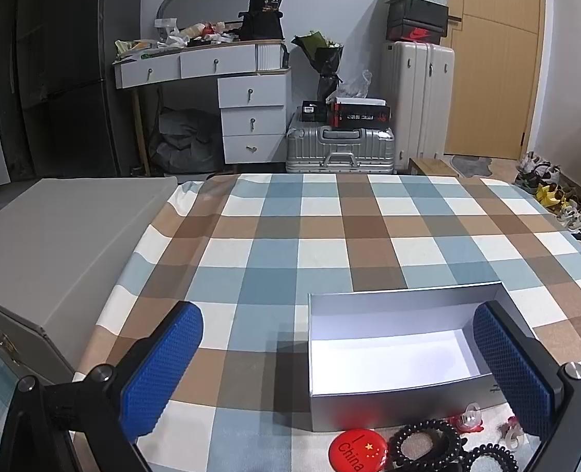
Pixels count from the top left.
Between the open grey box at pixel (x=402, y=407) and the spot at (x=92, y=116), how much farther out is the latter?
About 1280 millimeters
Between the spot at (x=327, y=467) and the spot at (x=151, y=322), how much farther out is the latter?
About 127 millimeters
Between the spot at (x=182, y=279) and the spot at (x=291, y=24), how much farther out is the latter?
About 1202 millimeters
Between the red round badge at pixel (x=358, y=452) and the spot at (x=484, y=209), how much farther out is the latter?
About 291 millimeters
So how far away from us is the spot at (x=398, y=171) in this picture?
About 1519 millimeters
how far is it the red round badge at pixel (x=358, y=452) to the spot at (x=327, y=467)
About 25 millimeters
